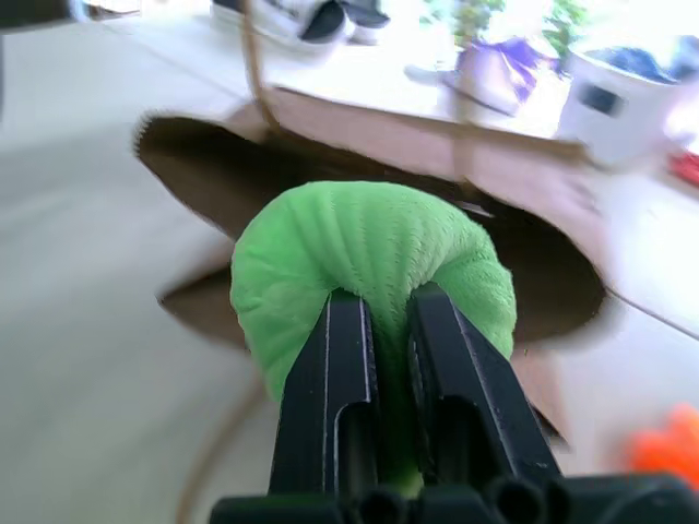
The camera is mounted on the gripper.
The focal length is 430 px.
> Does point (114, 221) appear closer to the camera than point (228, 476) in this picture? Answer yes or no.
no
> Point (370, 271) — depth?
0.091 m
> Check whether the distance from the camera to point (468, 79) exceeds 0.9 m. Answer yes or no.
no
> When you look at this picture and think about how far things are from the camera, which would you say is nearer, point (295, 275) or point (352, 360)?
point (352, 360)
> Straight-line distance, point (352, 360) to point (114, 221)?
0.271 m
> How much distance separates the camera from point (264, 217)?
0.109 m
